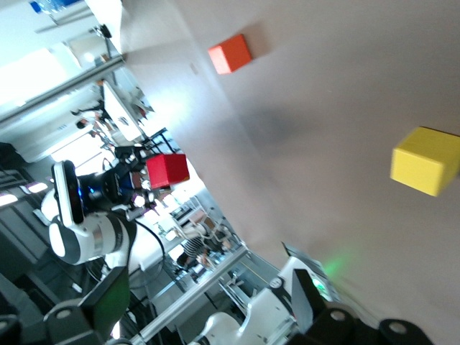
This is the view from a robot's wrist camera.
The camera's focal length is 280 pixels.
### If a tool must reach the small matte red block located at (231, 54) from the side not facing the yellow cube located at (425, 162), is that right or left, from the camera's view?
left

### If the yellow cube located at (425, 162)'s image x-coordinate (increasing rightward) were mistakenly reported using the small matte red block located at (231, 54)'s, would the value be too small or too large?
too small

